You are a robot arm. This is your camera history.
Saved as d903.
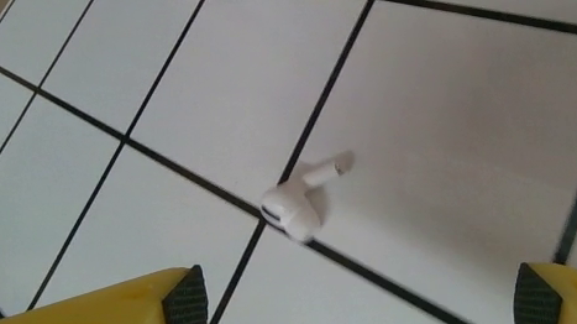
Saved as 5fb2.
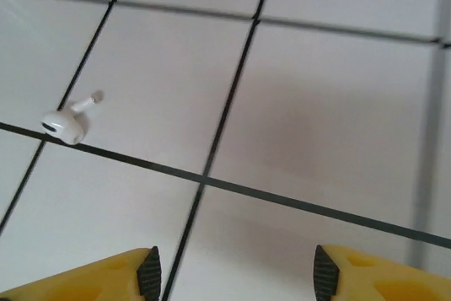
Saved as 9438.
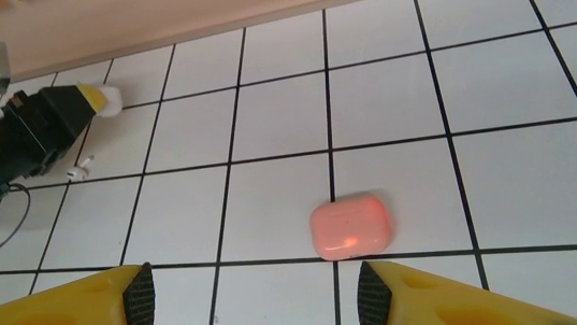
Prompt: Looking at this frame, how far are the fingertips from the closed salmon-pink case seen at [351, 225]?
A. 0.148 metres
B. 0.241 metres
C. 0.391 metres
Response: B. 0.241 metres

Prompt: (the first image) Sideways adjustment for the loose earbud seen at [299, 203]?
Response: Left: 0.019 metres.

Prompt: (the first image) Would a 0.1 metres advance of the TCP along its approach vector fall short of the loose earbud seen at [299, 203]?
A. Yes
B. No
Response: B. No

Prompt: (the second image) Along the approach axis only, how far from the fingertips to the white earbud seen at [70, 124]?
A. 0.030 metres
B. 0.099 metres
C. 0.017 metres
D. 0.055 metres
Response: B. 0.099 metres

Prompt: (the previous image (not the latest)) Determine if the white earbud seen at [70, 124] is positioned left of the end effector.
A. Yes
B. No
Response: A. Yes

